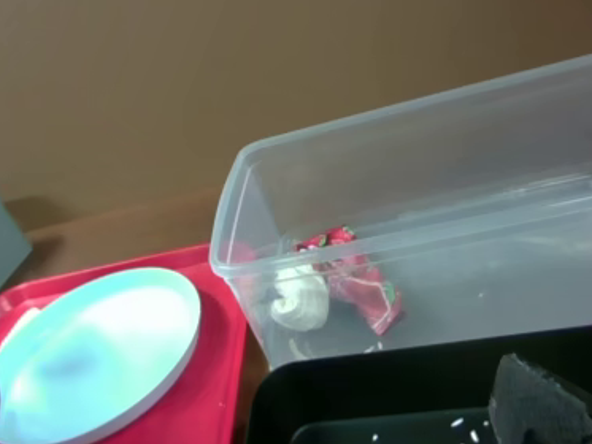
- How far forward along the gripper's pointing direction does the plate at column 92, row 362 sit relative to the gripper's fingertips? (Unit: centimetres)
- Approx. 24.2 cm
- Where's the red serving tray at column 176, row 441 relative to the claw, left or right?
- Left
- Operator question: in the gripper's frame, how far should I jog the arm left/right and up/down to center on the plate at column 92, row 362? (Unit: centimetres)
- 12.2 cm left, 22.5 cm down
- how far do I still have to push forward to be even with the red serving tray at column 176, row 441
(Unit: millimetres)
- Approx. 150 mm
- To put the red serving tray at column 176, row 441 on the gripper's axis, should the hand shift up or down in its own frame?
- Down
